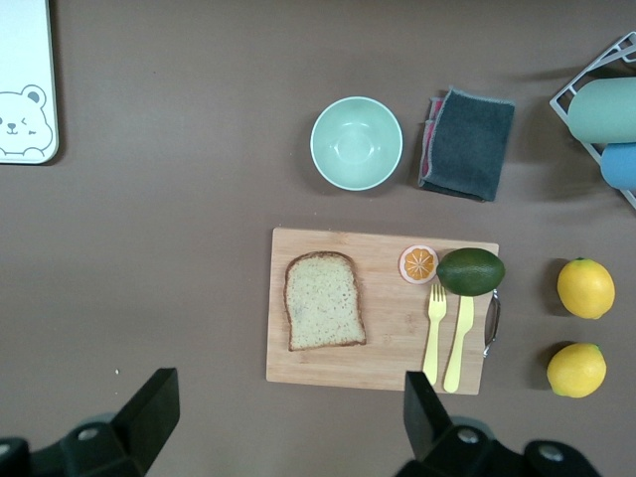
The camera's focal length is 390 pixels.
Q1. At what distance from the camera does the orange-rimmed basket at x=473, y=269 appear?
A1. not found

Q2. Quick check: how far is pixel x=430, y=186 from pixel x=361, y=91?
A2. about 17 centimetres

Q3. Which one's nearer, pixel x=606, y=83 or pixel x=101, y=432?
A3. pixel x=101, y=432

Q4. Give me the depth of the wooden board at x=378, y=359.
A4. about 59 centimetres

